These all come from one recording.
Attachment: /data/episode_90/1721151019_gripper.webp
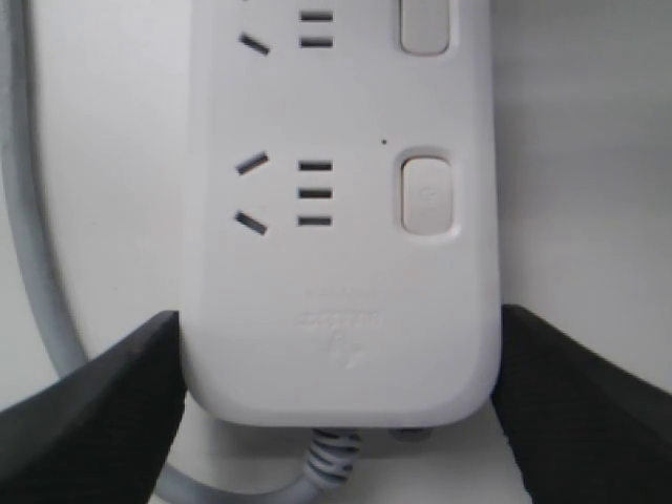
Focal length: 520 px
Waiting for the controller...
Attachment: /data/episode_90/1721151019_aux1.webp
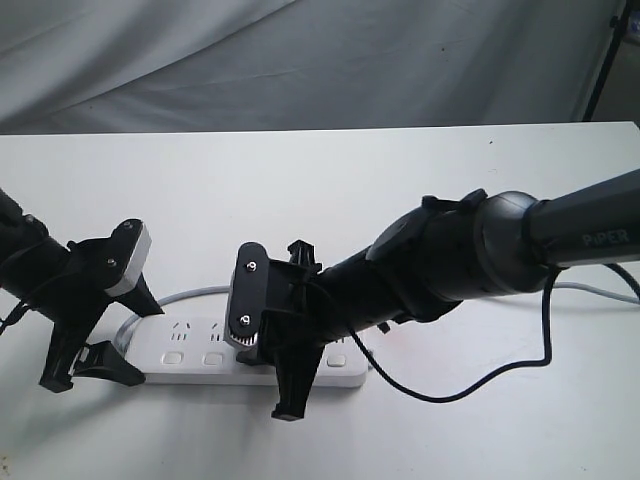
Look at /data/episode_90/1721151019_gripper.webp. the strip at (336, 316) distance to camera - 10.9 centimeters
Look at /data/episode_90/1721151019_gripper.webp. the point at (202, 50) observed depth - 12.0 centimeters
